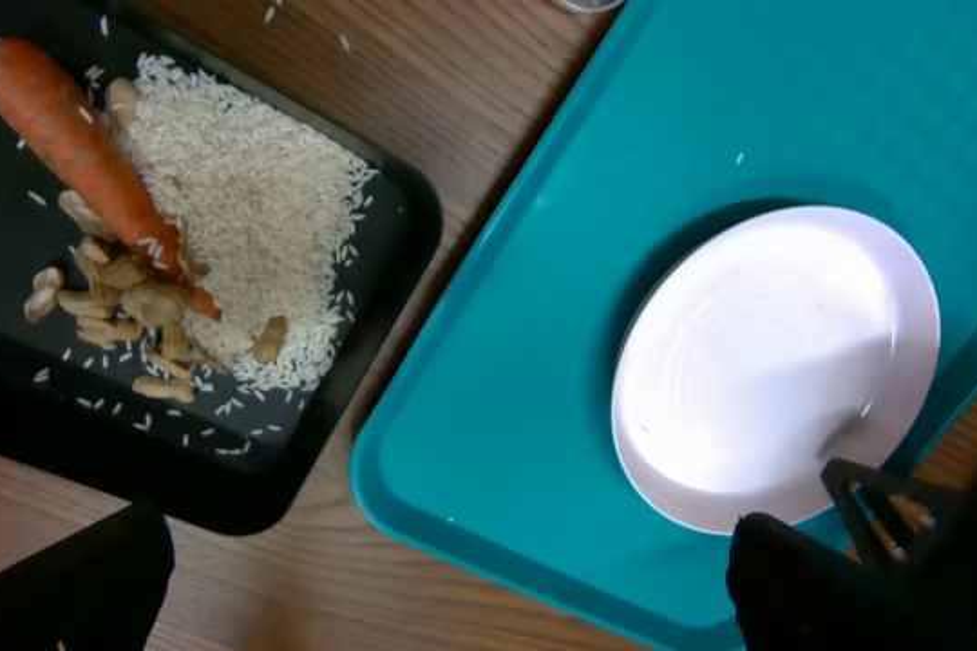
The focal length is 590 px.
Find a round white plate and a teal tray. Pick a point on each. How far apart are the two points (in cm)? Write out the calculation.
Round white plate: at (778, 355), depth ≈ 32.4 cm
Teal tray: at (862, 93), depth ≈ 28.5 cm
Gap across the image ≈ 13.2 cm
Depth gap = 32.4 - 28.5 = 3.9 cm
Straight-line distance = √(gap across the image² + depth gap²) = √(13.2² + 3.9²) = 13.8 cm
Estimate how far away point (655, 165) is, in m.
0.281
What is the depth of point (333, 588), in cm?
33.5
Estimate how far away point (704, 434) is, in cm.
33.2
